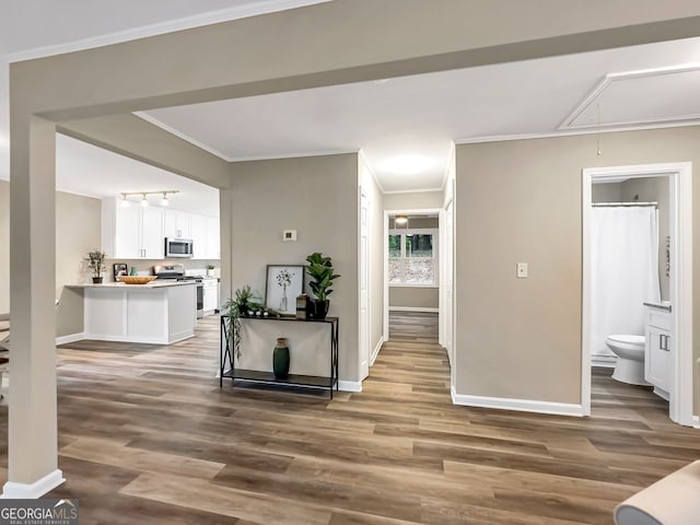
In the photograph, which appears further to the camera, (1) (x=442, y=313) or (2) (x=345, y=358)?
(1) (x=442, y=313)

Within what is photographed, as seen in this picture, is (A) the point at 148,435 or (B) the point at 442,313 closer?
(A) the point at 148,435

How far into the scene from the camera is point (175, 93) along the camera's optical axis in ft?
5.36

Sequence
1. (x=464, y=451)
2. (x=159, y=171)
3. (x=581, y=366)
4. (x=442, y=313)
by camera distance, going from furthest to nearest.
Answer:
(x=442, y=313) → (x=159, y=171) → (x=581, y=366) → (x=464, y=451)

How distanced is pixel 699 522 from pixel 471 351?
2.20m

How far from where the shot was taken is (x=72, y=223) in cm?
559

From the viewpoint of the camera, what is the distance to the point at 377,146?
3.40 meters

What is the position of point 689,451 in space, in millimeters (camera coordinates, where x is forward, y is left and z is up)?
(2385, -2444, -1358)

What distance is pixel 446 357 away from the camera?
4.79m

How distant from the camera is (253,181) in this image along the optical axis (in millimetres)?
3809

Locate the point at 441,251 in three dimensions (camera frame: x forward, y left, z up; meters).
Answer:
(5.34, -1.47, 0.18)

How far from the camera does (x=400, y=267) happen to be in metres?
8.87

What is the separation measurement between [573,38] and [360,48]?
0.80m

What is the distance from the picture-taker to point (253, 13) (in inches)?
59.4

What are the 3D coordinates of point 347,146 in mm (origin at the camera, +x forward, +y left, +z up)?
(3393, 28, 1193)

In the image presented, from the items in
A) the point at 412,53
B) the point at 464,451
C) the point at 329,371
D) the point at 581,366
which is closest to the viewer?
the point at 412,53

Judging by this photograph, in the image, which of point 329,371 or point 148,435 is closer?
point 148,435

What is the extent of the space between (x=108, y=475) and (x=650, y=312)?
488 centimetres

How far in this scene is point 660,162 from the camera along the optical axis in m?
2.81

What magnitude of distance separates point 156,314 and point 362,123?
4.72m

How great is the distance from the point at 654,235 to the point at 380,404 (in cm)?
394

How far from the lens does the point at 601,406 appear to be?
10.3ft

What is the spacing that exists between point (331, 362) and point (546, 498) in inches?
80.7
